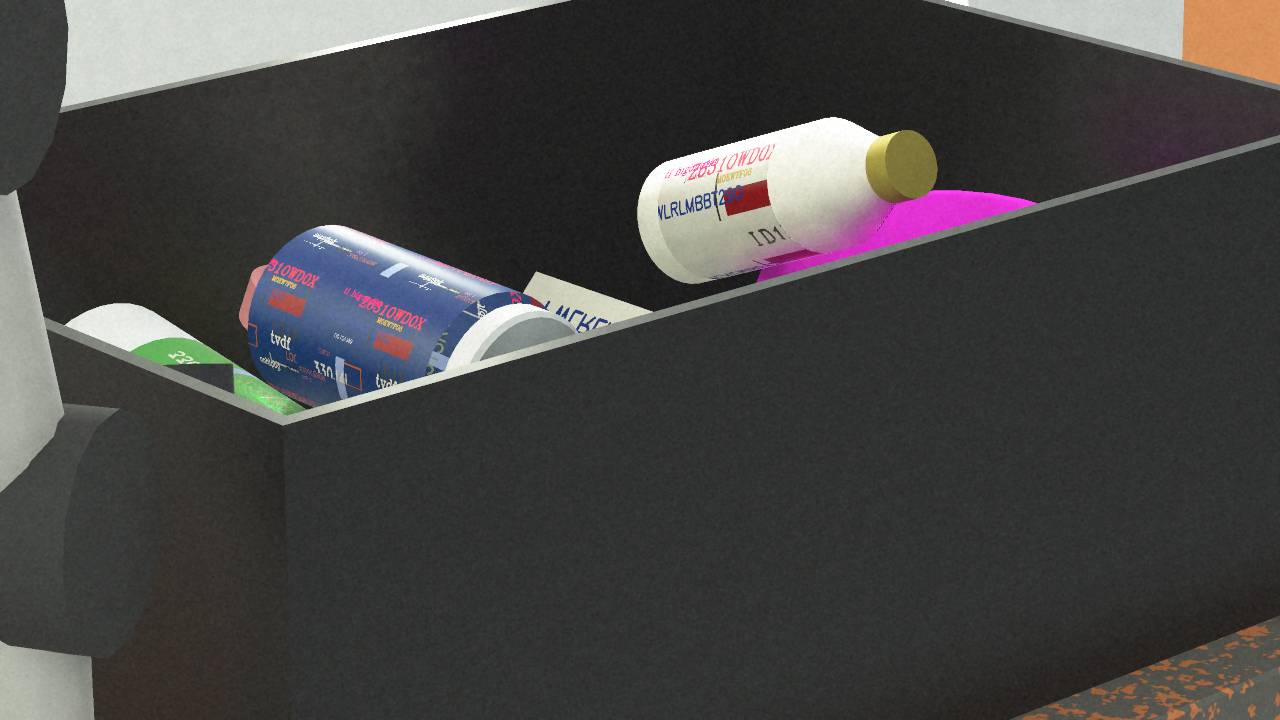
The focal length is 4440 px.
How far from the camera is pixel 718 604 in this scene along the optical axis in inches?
67.83

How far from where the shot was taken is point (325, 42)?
574.2 cm

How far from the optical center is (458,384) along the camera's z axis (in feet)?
5.266

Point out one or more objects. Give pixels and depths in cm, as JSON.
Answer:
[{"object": "bottle", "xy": [778, 198], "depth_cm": 193.8}]

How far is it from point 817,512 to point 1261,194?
271 millimetres

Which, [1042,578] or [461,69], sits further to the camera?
[461,69]

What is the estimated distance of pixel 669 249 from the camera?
2.003 m

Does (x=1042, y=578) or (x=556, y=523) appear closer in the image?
(x=556, y=523)

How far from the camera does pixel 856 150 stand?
1.921 metres

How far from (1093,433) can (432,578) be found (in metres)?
0.354

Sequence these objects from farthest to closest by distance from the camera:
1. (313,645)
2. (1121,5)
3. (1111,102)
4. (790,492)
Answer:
(1121,5)
(1111,102)
(790,492)
(313,645)

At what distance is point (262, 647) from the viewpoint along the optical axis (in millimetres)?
1595

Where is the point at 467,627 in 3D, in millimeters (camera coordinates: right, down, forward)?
(-64, 99, 1637)

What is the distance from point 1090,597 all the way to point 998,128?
1.022 ft

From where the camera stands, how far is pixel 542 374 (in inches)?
64.23

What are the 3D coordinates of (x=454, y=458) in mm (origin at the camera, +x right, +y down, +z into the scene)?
(-67, 36, 1612)

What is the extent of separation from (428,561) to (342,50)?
0.480 m

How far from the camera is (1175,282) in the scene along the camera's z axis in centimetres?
186.1
